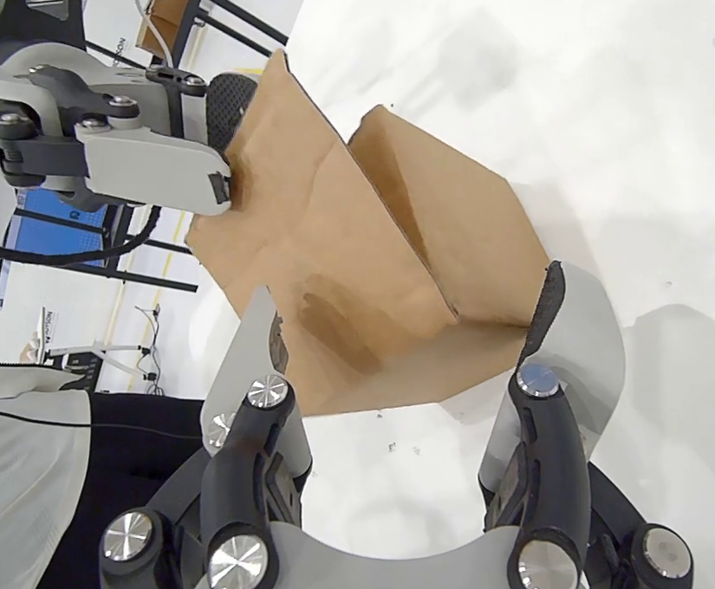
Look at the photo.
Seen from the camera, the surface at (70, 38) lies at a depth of 20.5 cm.
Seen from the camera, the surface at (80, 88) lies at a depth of 14.7 cm.
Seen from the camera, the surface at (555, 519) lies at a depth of 5.9 cm.
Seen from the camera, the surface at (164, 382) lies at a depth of 203.1 cm.
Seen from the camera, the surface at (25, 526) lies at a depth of 56.2 cm.
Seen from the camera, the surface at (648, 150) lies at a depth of 13.8 cm.
